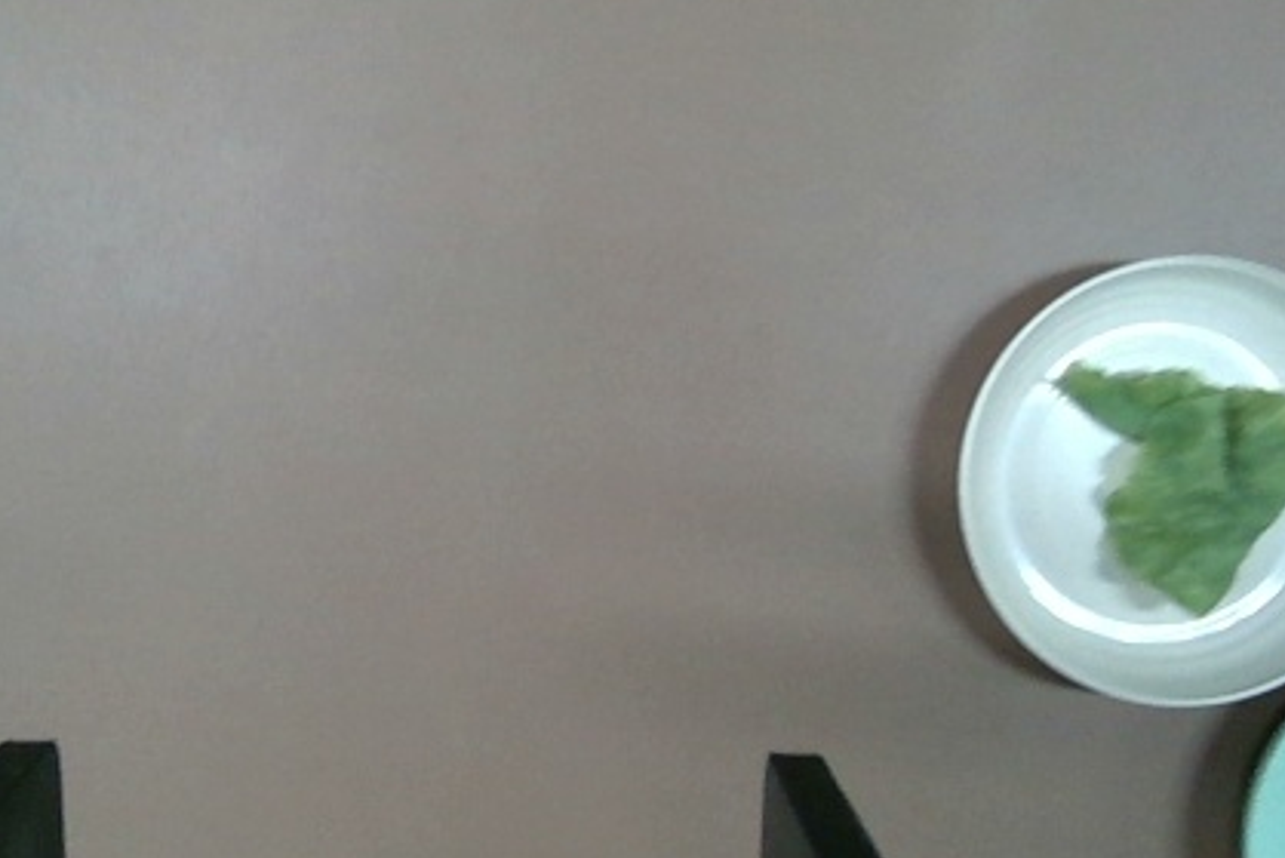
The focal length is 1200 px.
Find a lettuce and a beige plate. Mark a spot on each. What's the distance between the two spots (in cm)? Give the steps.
Lettuce: at (1200, 478), depth ≈ 52.4 cm
Beige plate: at (1034, 533), depth ≈ 53.2 cm
Difference across the image ≈ 7.5 cm
Depth difference = 53.2 − 52.4 = 0.8 cm
Distance = √(difference across the image² + depth difference²) = √(7.5² + 0.8²) = 7.5 cm
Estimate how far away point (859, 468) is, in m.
0.54
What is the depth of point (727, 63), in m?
0.54
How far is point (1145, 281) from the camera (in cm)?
52.3
